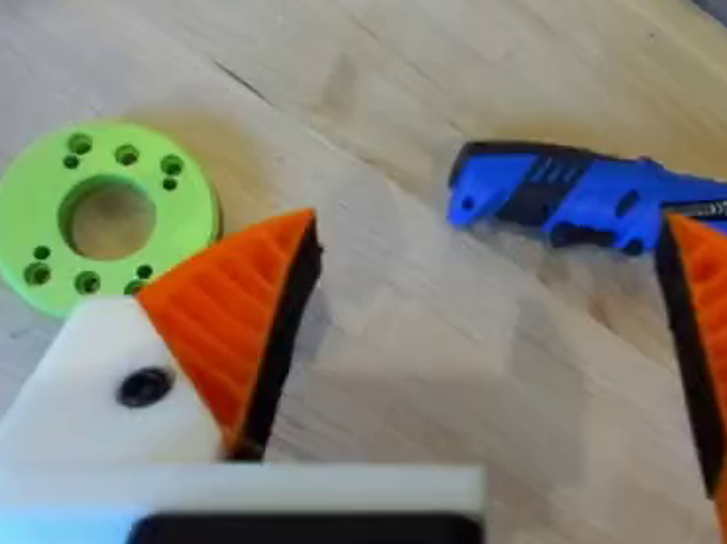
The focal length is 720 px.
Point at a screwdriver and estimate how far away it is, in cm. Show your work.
Position in the image: (590, 199)
Edge pixels: (622, 254), (634, 159)
Apparent size = √((634 − 622)² + (254 − 159)²) = 96 px
Actual size ≈ 4.9 cm
Depth = focal length × actual size / apparent size = 720 × 4.9 / 96 = 36.8 cm
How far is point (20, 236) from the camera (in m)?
0.296
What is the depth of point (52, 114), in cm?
32.8
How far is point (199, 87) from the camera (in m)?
0.353
